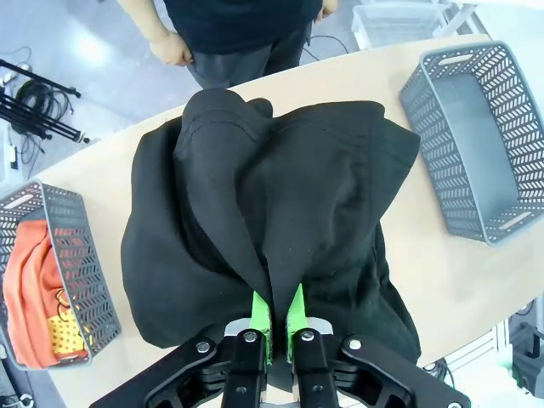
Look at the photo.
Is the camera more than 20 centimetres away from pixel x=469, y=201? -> yes
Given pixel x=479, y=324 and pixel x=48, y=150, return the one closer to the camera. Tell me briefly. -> Pixel x=479, y=324 is closer to the camera.
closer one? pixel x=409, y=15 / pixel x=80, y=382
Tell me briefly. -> Pixel x=80, y=382, I think.
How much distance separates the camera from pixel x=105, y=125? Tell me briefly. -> Approximately 142.0 centimetres.
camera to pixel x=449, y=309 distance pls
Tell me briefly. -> Maybe 47.8 centimetres.
